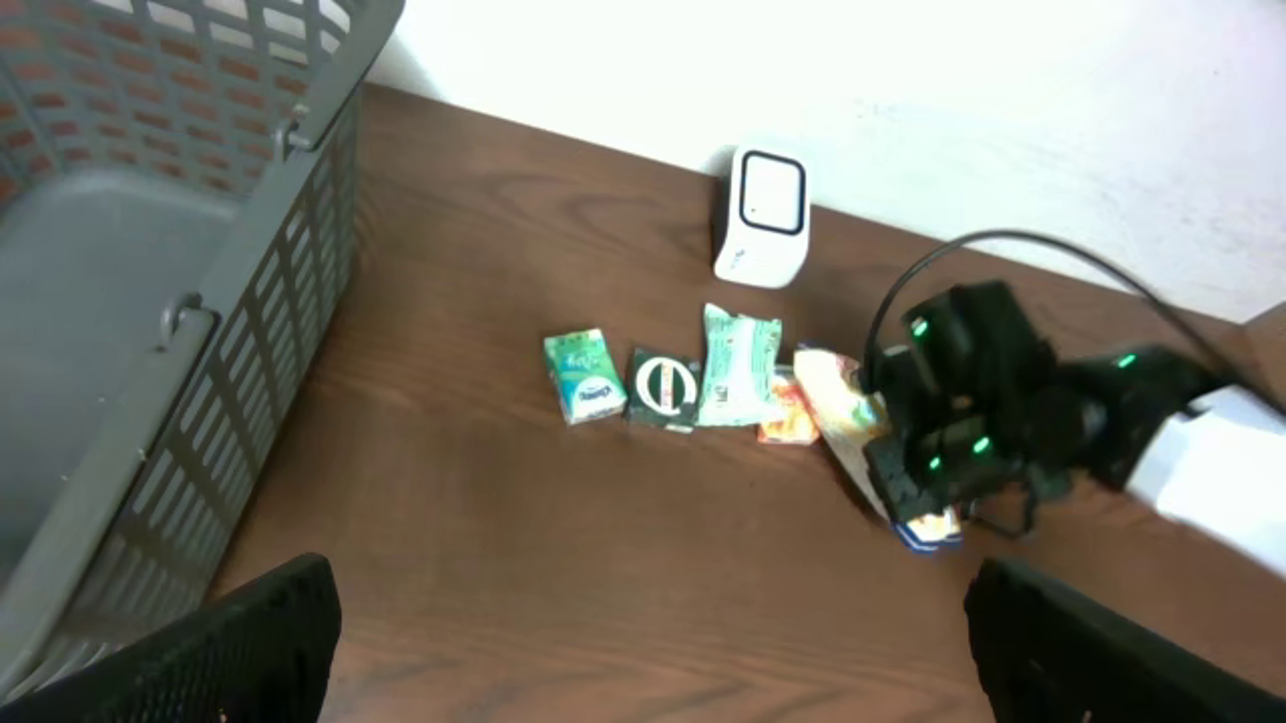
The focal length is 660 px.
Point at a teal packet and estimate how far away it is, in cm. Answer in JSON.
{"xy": [577, 360], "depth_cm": 55.7}
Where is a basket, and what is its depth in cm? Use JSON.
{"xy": [181, 107], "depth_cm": 47.5}
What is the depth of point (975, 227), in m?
0.807
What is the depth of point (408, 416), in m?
0.520
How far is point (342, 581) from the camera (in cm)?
45.2
